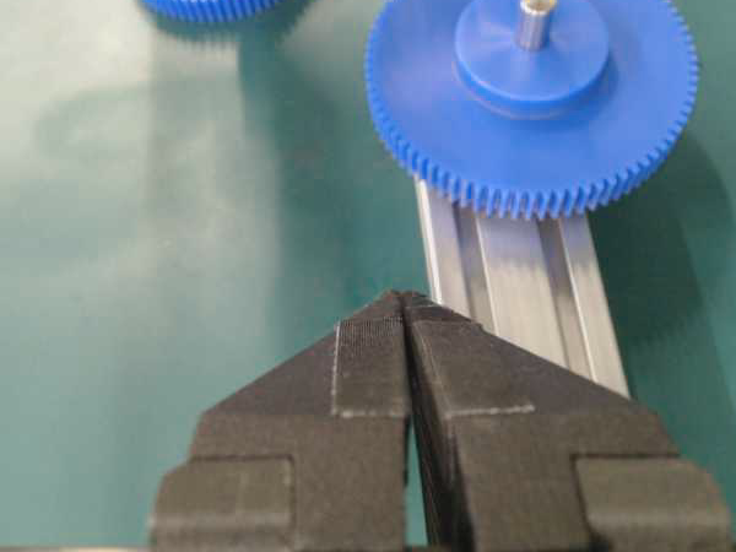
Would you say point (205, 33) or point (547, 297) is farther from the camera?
point (205, 33)
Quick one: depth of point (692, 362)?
11.3 inches
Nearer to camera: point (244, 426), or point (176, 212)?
point (244, 426)
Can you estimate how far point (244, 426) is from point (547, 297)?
7.9 inches
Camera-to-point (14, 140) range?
13.7 inches
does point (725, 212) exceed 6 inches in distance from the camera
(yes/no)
yes
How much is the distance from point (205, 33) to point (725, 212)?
9.3 inches
